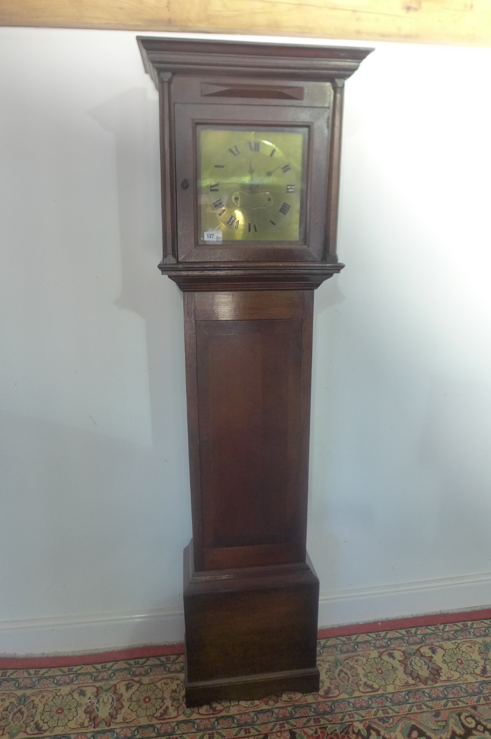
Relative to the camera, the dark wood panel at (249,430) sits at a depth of 5.2 feet.
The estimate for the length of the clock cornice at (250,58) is 1.7 feet.
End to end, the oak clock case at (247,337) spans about 5.8 feet.
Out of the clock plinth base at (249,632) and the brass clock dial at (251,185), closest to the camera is the brass clock dial.
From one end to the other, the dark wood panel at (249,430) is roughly 2.1 feet.
